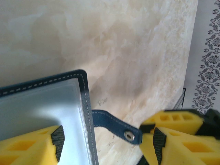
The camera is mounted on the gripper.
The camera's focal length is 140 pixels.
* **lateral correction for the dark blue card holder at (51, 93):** left
